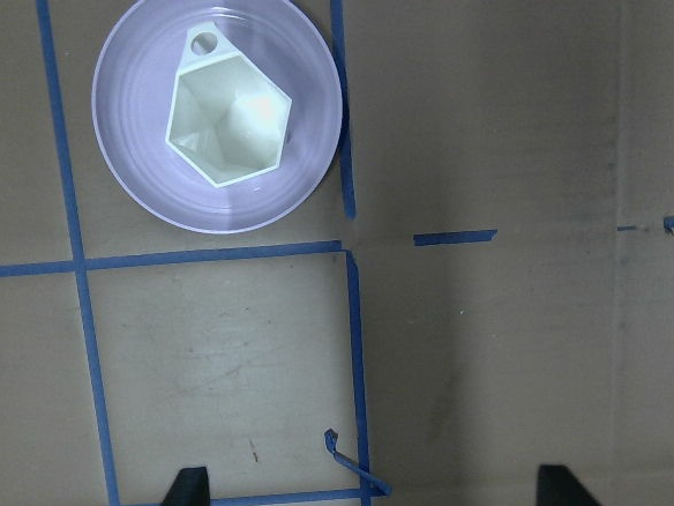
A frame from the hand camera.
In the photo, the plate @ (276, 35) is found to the left of the gripper.
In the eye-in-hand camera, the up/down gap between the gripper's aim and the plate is 22.6 cm up.
